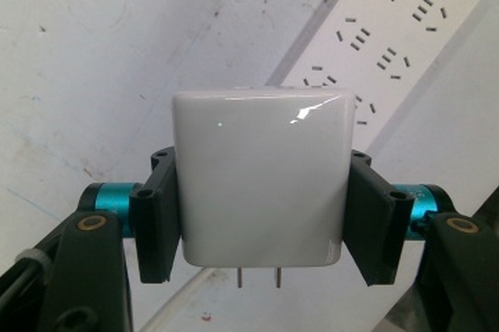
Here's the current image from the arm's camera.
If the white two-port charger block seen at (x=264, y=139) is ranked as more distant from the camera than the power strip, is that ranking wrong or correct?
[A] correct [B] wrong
[B] wrong
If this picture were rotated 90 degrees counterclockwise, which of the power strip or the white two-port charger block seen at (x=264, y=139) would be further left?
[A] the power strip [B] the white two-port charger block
[A] the power strip
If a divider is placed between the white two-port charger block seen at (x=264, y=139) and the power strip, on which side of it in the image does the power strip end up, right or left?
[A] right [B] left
[A] right
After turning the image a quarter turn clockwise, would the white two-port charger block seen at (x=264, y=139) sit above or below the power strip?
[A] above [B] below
[A] above
